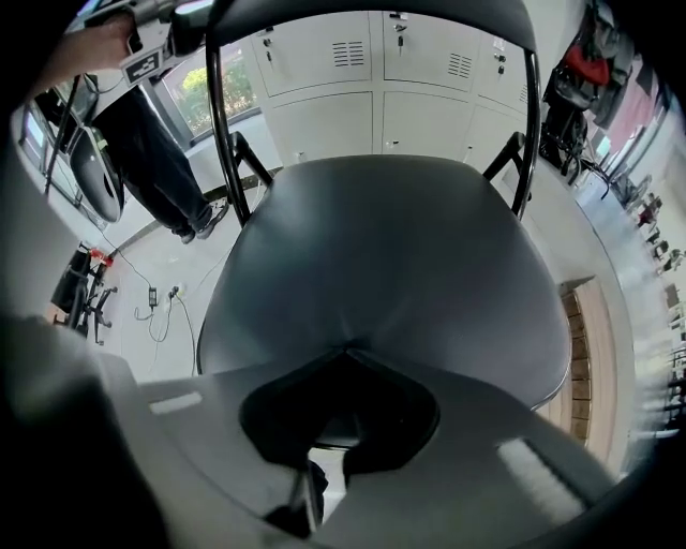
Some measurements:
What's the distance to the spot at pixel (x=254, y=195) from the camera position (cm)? 86 centimeters
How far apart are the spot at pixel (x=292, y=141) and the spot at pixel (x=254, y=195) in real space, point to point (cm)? 61 centimeters
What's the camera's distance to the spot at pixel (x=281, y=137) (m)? 0.39 meters
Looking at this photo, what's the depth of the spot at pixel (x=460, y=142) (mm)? 403 millimeters
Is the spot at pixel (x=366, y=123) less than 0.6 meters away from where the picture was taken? Yes
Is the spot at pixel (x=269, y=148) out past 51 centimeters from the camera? Yes
